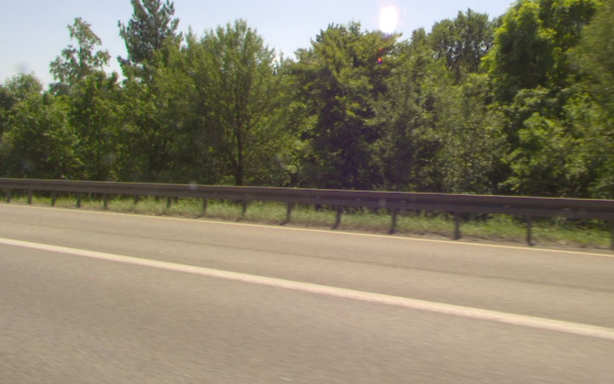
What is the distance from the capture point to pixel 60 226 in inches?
481

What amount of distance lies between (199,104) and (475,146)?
10188 mm

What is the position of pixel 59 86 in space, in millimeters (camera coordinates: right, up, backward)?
(-16605, 6939, -39088)

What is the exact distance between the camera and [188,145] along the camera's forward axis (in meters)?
22.0

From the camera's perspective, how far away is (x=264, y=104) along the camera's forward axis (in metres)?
22.1

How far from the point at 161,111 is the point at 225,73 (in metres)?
2.77

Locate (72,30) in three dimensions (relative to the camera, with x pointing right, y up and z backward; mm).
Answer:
(-16096, 10786, -39611)

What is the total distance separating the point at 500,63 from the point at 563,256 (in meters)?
15.1

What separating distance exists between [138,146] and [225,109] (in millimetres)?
3843

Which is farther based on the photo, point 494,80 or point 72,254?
point 494,80

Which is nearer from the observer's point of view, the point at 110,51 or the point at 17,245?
the point at 17,245

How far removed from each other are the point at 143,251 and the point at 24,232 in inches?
146

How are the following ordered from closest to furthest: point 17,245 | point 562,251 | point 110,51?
point 562,251
point 17,245
point 110,51

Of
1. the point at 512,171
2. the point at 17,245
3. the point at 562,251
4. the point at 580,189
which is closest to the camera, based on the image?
the point at 562,251

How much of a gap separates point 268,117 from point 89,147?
1114 cm

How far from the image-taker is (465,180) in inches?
753

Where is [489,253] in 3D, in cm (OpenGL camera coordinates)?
(274, -89, -820)

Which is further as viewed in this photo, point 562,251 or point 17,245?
point 17,245

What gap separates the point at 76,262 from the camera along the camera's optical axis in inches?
322

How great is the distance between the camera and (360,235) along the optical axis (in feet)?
33.5

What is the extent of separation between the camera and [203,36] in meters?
22.6

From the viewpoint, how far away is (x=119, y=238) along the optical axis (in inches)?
406

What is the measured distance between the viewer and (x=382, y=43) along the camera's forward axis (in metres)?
22.9
